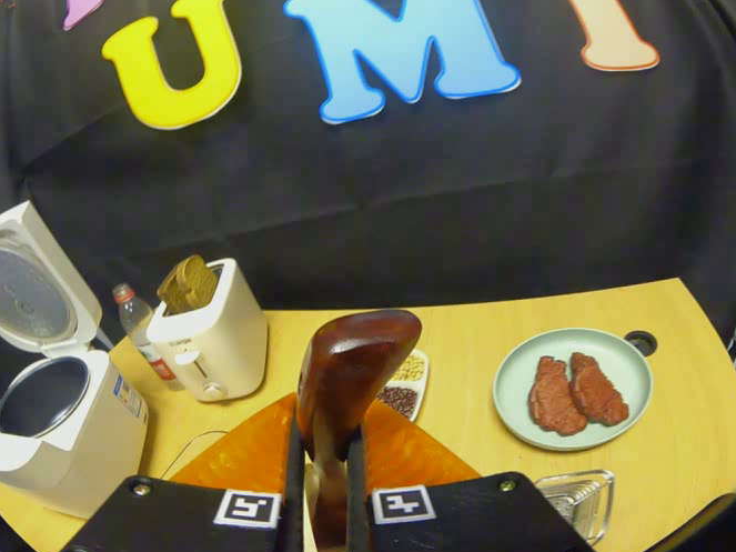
(1) Say the depth of the squat cream toaster near x=208, y=339. Give it in meters.
Solution: 0.398 m
(2) Say the depth of the round pale-green plate near x=572, y=389. Give it in meters.
Solution: 0.332 m
(3) Say the depth of the glossy dark-brown wooden spoon near x=346, y=384. Give it in meters.
Solution: 0.091 m
(4) Say the depth of the rice cooker near x=58, y=432. Give it in meters.
Solution: 0.227 m
(5) Say the depth of the spot at x=498, y=156. Give it in meters.
Solution: 0.524 m
(6) Say the depth of the spot at x=413, y=510. Give it in meters.
Solution: 0.064 m
